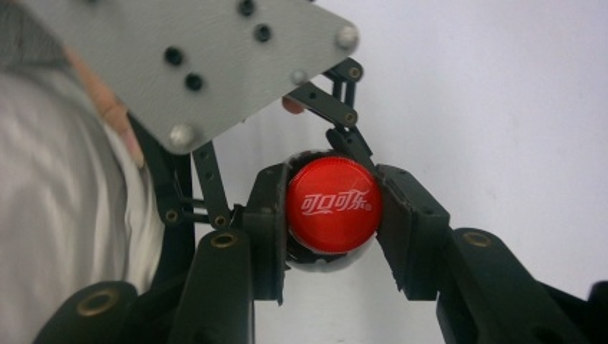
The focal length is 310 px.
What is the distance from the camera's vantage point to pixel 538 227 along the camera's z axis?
28.2 centimetres

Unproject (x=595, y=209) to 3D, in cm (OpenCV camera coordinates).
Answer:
(26.7, 3.5, 28.3)

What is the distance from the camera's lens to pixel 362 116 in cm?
29.7

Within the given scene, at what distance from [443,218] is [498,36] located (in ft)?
1.054

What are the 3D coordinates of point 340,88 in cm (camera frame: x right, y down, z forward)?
(1.9, -4.3, 16.0)

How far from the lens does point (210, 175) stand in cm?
14.5

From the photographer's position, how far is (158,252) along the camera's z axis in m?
0.301

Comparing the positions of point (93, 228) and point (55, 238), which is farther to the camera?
point (93, 228)

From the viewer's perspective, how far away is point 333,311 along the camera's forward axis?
272 millimetres

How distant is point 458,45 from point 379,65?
0.270 ft

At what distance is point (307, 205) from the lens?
0.360 feet

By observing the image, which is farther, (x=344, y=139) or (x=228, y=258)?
(x=344, y=139)

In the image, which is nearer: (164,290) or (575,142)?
(164,290)

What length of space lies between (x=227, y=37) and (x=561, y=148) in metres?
0.338

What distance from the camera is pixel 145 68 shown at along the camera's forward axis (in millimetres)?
78

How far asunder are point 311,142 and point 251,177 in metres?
0.065

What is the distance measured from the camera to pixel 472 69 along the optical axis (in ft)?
0.996

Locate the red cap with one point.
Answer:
[331, 205]
